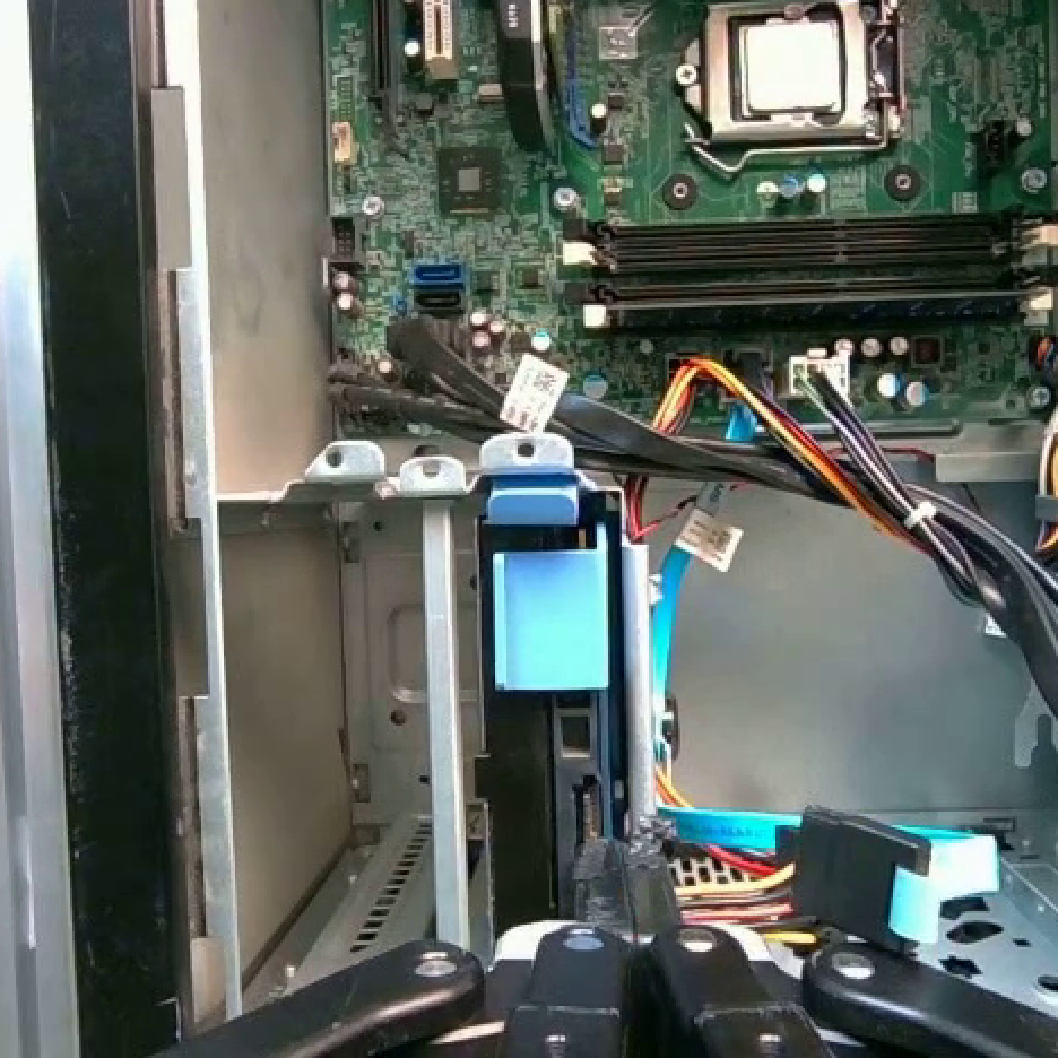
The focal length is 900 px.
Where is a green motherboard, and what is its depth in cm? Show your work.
Location: (439, 184)
Edges: (333, 202), (1052, 202)
Span in the image = 1052 − 333 = 719 px
Actual span ≈ 24.3 cm
Distance from the camera = focal length × actual span ÷ span in the image = 900 × 24.3 ÷ 719 = 30.4 cm
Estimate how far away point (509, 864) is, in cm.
17.4
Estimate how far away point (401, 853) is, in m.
0.283
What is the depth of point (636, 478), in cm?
25.7
